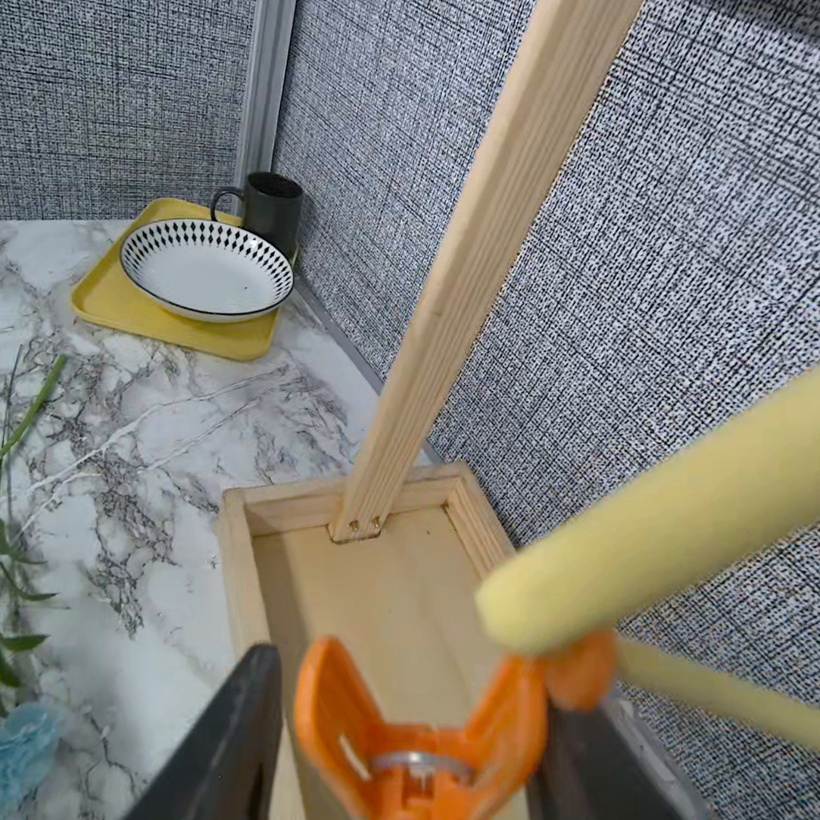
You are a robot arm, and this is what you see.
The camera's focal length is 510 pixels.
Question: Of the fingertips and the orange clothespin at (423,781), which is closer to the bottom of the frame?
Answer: The orange clothespin at (423,781) is closer to the bottom edge than the fingertips.

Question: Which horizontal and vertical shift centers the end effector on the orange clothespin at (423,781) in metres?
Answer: Go 0.004 metres right and 0.002 metres down.

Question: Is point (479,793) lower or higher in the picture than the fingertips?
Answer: In the picture, point (479,793) appears lower than the fingertips.

